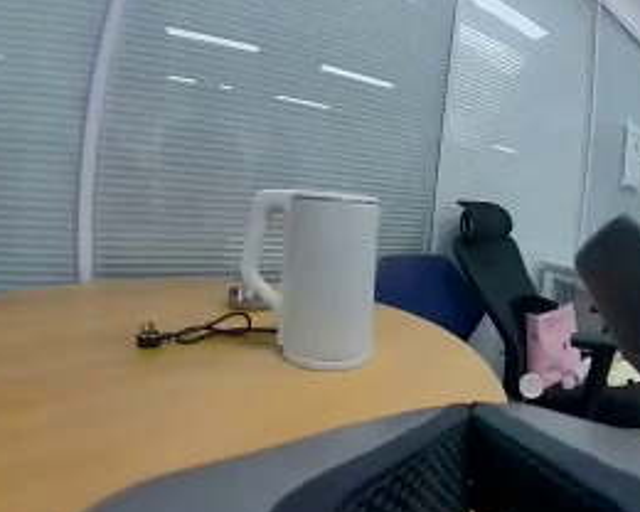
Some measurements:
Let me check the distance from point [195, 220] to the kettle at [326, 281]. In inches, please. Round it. 25 in.
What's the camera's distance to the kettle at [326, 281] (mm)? 554 mm.
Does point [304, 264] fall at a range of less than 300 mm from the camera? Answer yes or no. No.
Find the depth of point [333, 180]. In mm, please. 1189 mm.
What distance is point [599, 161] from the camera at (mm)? 1736 mm.
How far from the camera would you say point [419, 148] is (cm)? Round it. 128 cm.
